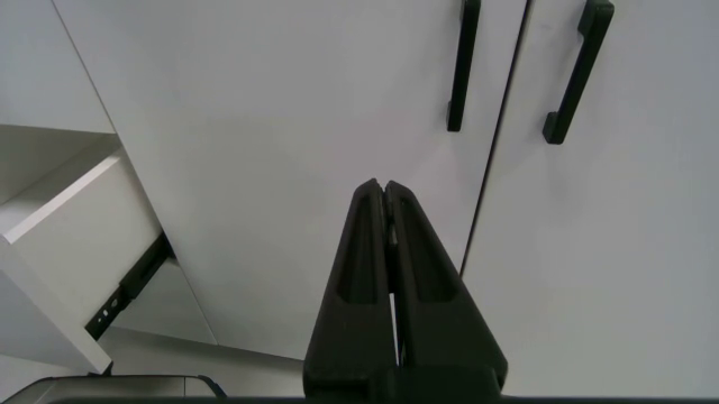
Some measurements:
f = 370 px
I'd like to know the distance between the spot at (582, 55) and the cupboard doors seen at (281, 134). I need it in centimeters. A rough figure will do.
That's roughly 27 cm.
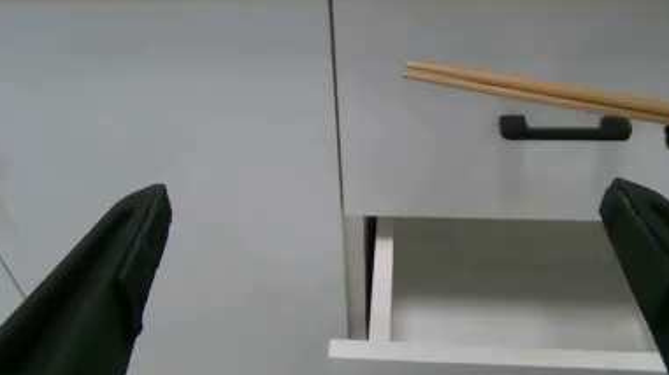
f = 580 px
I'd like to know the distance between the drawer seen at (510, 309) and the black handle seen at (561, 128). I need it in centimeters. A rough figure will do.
That's roughly 29 cm.
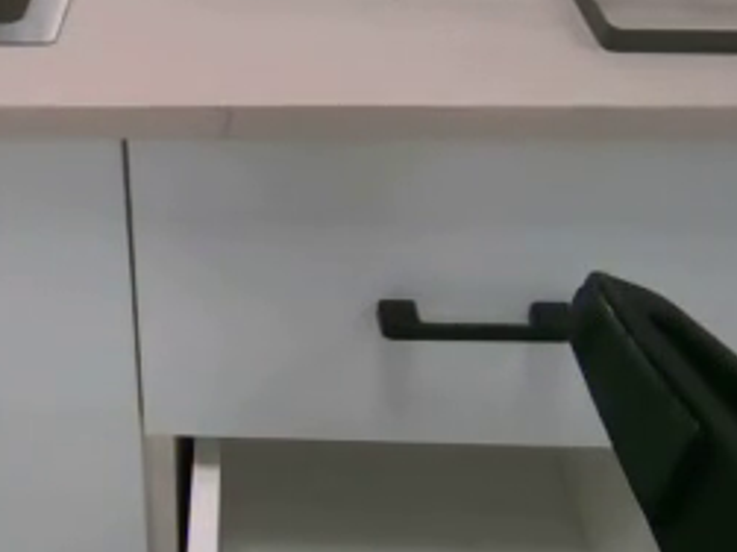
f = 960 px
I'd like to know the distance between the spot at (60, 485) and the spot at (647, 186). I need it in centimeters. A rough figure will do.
That's roughly 39 cm.
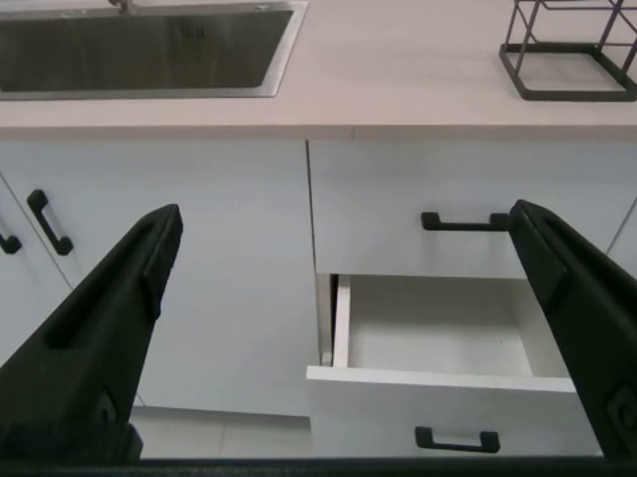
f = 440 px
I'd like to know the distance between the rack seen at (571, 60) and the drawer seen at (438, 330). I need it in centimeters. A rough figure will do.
That's roughly 44 cm.
